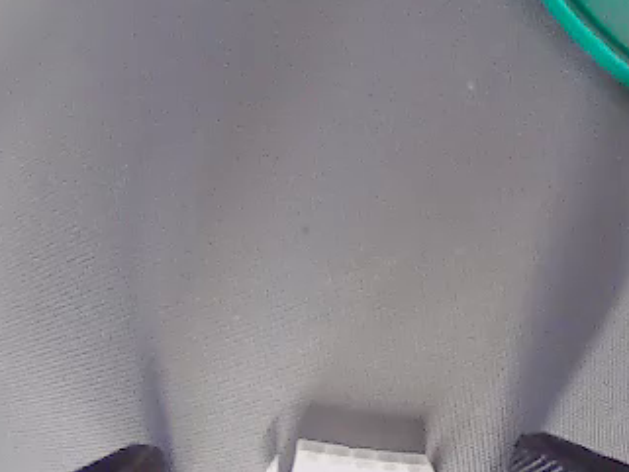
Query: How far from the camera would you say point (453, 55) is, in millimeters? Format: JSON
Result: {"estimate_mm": 81}
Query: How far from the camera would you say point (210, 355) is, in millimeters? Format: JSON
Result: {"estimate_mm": 85}
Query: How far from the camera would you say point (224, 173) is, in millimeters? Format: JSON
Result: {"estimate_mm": 82}
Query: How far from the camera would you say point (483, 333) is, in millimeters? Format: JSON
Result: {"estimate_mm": 84}
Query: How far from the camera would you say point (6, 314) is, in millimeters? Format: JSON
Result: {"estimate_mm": 85}
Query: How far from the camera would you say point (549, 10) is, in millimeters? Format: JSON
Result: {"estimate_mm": 80}
